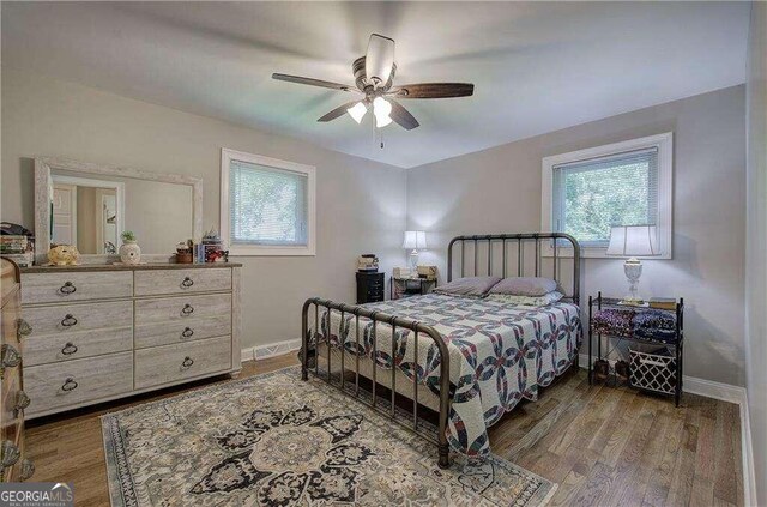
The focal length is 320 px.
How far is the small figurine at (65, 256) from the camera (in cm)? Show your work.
Edge pixels: (47, 255), (79, 255)
True span ≈ 23.6 cm
Span in pixels = 79 - 47 = 32 px
Depth = focal length × true span / span in pixels = 320 × 23.6 / 32 = 236.0 cm
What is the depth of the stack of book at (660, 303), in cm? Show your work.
Edge pixels: (648, 302), (676, 304)
True span ≈ 22.5 cm
Span in pixels = √((676 - 648)² + (304 - 302)²) = 28 px
Depth = focal length × true span / span in pixels = 320 × 22.5 / 28 = 257.1 cm
